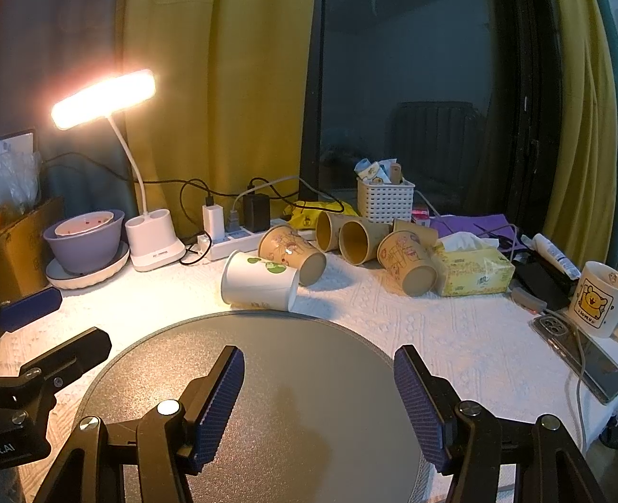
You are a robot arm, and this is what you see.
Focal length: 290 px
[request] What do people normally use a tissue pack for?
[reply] Wiping hands, noses or small spills.
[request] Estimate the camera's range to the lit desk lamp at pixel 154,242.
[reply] 48.3 centimetres
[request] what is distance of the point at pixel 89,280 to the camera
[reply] 37.3 centimetres
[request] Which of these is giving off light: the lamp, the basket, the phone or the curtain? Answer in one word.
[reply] Lamp
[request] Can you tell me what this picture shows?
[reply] A robot gripper faces a cloth-covered table with a round grey mat, several tipped-over paper cups, a glowing lamp and assorted household items in front of a curtained window.
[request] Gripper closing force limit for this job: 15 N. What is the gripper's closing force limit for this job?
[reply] The closing force limit is 15 N.
